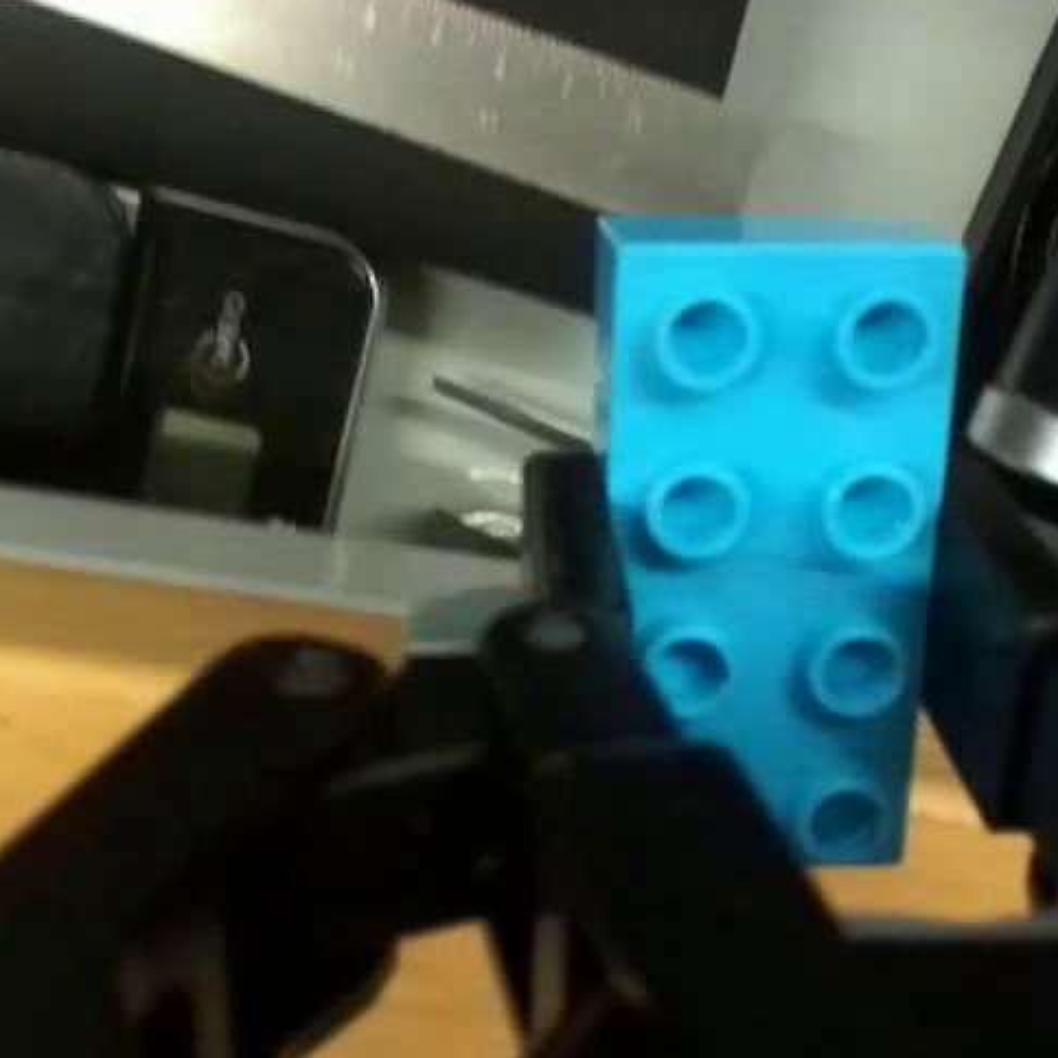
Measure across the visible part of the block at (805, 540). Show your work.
Physical size ≈ 3.0 cm
Edges: (617, 528), (929, 548)
Apparent size = √((929 - 617)² + (548 - 528)²) = 313 px
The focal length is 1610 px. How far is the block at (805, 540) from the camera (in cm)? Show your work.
Distance = focal length × physical size / apparent size = 1610 × 3.0 / 313 = 15.4 cm
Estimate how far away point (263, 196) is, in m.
0.340
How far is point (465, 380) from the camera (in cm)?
37.9
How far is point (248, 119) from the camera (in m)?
0.335
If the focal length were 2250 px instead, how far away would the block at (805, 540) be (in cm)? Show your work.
Distance = focal length × physical size / apparent size = 2250 × 3.0 / 313 = 21.6 cm
